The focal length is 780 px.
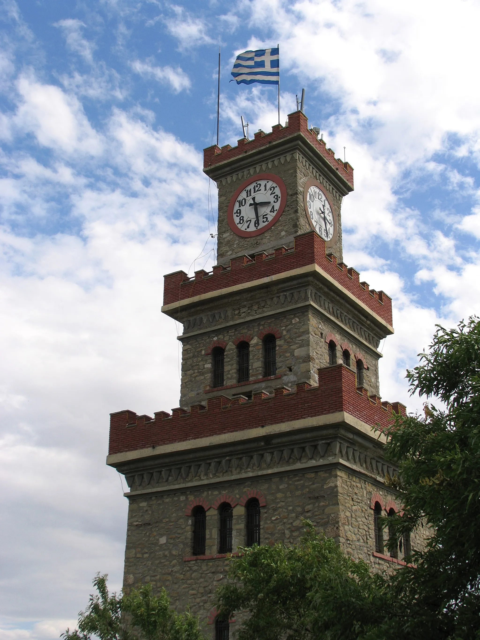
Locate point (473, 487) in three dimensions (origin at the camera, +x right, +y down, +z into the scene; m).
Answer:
(3.52, 2.53, 11.70)

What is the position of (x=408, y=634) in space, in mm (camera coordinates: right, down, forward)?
(2703, 5047, 12469)

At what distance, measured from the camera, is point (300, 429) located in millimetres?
19016

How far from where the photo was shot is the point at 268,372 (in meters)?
22.7

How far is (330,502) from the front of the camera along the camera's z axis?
60.3ft

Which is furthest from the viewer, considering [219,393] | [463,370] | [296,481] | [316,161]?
[316,161]

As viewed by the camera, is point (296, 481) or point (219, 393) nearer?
point (296, 481)

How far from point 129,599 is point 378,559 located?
6.83 metres

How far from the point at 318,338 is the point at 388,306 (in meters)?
5.23

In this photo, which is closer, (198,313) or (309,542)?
(309,542)

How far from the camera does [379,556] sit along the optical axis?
19.4 m

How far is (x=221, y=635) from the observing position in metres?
18.8

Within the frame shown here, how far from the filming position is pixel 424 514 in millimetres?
13344

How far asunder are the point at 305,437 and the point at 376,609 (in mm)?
6472

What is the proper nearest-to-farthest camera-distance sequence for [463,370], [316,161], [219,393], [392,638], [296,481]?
[392,638] < [463,370] < [296,481] < [219,393] < [316,161]

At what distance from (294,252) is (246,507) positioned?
7601 millimetres

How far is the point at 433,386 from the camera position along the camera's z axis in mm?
14750

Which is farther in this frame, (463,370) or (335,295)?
(335,295)

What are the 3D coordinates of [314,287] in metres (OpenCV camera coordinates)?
(2.18, -0.95, 22.77)

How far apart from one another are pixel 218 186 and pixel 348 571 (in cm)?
1602

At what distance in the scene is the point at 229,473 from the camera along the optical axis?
20.2 m

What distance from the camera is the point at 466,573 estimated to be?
40.3 feet

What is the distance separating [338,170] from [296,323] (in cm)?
820
